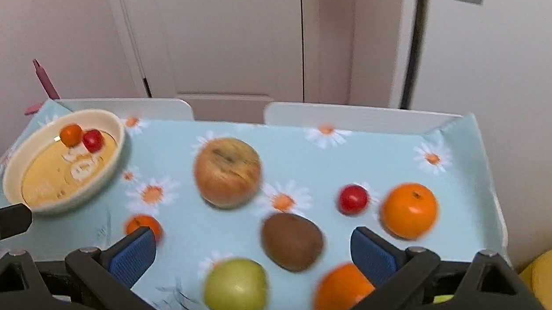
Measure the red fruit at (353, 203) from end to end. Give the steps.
Actual size ≈ 3.1 cm
Endpoints: (353, 184), (353, 215)
Apparent size = 215 − 184 = 31 px
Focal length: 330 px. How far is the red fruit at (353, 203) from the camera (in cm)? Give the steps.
Depth = focal length × actual size ÷ apparent size = 330 × 3.1 ÷ 31 = 33.0 cm
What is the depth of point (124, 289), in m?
0.069
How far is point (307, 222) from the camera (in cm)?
29.1
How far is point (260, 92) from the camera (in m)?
1.451
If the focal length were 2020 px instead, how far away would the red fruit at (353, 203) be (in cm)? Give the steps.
Depth = focal length × actual size ÷ apparent size = 2020 × 3.1 ÷ 31 = 202.0 cm
